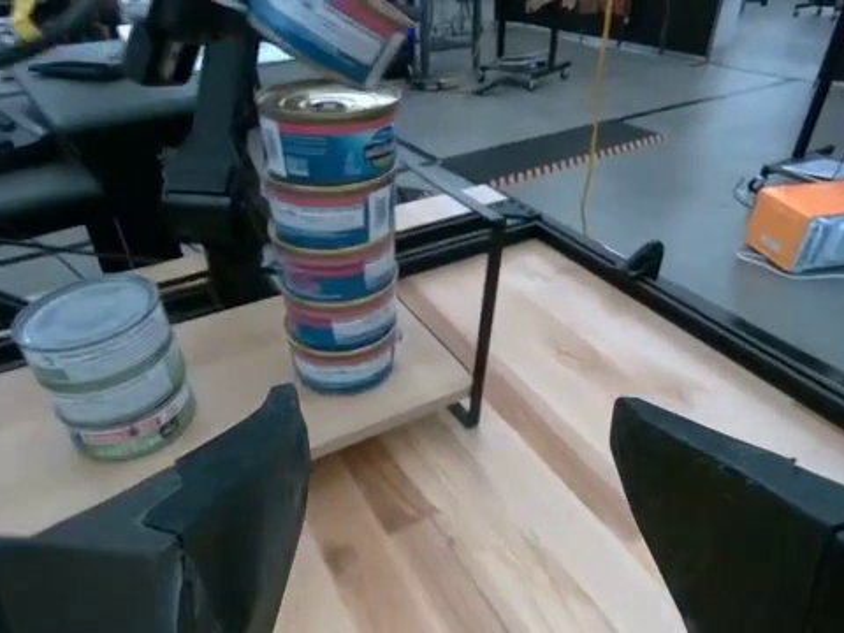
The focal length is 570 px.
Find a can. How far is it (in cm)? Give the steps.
Pixel: (327, 132)
Endpoints: (261, 133), (394, 133)
Apparent size = 394 - 261 = 133 px
True size ≈ 7.7 cm
Distance from the camera = focal length * true size / apparent size = 570 * 7.7 / 133 = 33.0 cm
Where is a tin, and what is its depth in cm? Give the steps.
Pixel: (327, 326)
Endpoints: (288, 325), (396, 314)
Apparent size = sqrt((396 - 288)^2 + (325 - 314)^2) = 109 px
True size ≈ 7.8 cm
Distance from the camera = focal length * true size / apparent size = 570 * 7.8 / 109 = 40.8 cm
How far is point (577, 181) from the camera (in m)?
3.257
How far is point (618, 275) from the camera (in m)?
0.629
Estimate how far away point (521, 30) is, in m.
5.881
